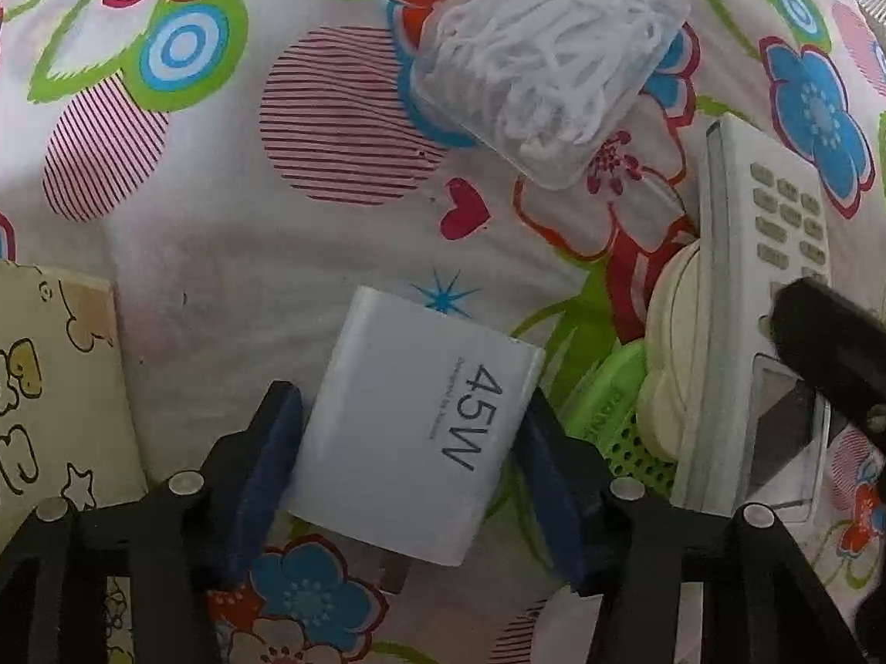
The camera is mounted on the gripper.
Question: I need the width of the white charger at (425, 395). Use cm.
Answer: It measures about 4 centimeters.

